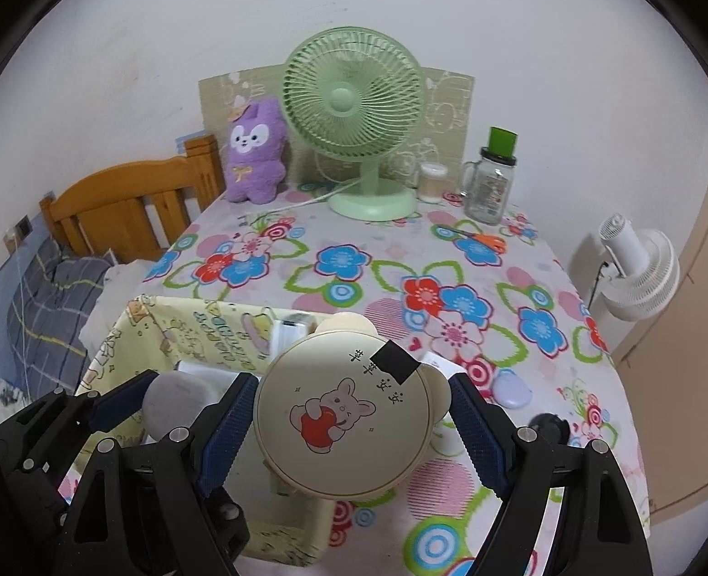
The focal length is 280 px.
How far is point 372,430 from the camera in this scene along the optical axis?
0.324 ft

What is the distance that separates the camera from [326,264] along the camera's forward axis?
0.39m

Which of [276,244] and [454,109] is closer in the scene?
[276,244]

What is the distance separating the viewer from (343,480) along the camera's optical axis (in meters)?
0.09

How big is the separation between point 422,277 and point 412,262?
0.118ft

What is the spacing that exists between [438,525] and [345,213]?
467 millimetres

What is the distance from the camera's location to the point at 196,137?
0.50m

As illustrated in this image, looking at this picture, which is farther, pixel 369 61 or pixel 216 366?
pixel 369 61

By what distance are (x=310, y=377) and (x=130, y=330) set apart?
18.8 centimetres

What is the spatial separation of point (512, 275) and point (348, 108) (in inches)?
13.20

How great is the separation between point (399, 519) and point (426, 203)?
0.53 m

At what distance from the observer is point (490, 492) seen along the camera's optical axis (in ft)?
0.55

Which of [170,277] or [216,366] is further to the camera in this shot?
[170,277]

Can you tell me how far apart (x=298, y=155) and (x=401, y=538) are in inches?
26.23

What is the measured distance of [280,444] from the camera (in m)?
0.10

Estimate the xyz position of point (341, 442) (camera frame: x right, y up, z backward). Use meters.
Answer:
(-0.005, -0.059, -0.096)

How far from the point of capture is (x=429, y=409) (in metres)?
0.10

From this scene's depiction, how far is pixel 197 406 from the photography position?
118 millimetres

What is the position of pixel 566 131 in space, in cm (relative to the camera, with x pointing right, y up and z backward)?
(49.7, 37.9, -44.1)

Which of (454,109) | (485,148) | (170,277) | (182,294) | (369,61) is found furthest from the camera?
(454,109)

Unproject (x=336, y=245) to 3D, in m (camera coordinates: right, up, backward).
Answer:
(-0.026, 0.064, -0.418)

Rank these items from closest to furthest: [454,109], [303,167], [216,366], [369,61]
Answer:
[216,366], [369,61], [454,109], [303,167]

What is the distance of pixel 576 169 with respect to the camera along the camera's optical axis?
1.627 ft
